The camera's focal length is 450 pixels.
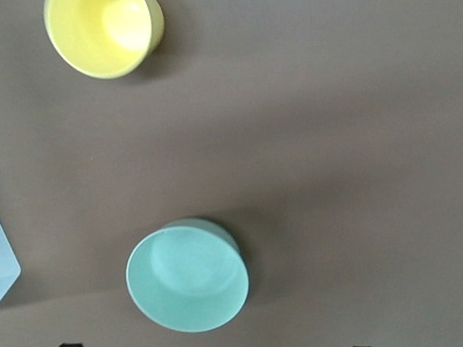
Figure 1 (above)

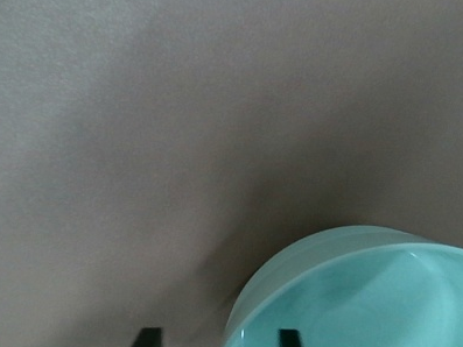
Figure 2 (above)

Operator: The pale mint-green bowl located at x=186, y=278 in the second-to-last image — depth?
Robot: about 487 millimetres
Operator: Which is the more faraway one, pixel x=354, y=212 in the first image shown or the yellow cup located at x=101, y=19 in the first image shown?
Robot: pixel x=354, y=212 in the first image shown
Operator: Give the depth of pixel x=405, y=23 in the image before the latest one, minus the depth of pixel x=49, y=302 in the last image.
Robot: 205 millimetres
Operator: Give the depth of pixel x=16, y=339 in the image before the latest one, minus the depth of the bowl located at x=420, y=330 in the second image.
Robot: 365 millimetres
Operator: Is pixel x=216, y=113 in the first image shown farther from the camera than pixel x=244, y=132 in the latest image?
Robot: yes
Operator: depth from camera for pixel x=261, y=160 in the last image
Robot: about 158 millimetres
